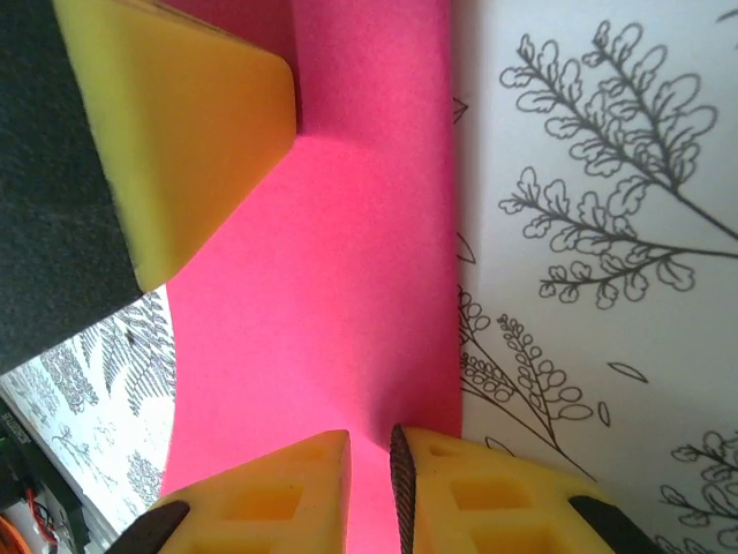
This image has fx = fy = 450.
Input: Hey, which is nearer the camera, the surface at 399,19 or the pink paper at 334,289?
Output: The surface at 399,19
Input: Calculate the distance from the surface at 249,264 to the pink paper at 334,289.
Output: 0.026 metres
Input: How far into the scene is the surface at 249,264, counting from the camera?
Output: 0.103 metres
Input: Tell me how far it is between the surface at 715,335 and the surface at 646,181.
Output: 0.020 metres
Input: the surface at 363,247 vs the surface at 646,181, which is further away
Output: The surface at 363,247
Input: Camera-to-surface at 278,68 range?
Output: 0.071 metres
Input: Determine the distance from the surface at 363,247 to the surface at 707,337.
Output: 0.051 metres
